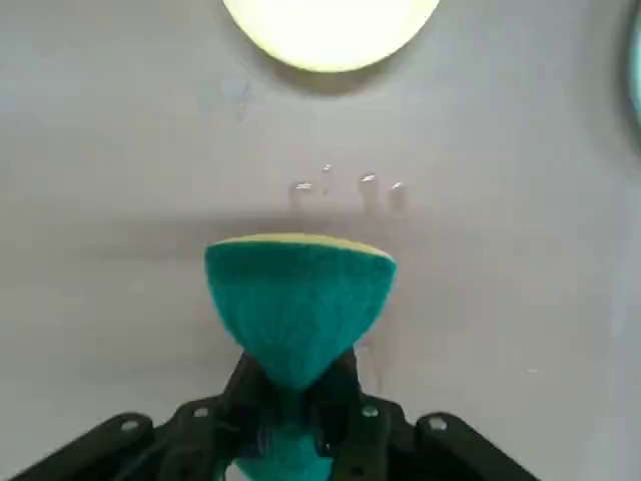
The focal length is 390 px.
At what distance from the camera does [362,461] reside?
82 mm

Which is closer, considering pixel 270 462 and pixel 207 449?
pixel 207 449

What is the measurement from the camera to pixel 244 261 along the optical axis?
0.413 ft

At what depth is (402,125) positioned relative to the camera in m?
0.25

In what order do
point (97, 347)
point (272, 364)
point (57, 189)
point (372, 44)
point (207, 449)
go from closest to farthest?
point (207, 449) → point (272, 364) → point (372, 44) → point (57, 189) → point (97, 347)

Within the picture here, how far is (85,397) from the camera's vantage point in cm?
29.0

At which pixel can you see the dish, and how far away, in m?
(331, 25), 0.226 m

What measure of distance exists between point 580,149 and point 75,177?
13.00 inches

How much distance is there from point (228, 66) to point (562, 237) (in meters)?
0.25

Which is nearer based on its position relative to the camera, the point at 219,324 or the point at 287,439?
the point at 287,439

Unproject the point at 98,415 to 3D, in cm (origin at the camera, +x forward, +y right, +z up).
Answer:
(29.4, -17.2, -13.1)

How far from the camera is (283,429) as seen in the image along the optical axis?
12.2 centimetres

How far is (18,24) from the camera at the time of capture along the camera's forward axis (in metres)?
0.23

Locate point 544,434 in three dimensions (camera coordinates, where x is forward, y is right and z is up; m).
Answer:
(0.301, 0.173, -0.149)

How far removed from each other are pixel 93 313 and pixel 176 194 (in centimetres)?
10.7

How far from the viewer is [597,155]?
25.1 centimetres

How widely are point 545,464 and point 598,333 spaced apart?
0.12 meters

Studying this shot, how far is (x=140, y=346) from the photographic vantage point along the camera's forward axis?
28.0 centimetres
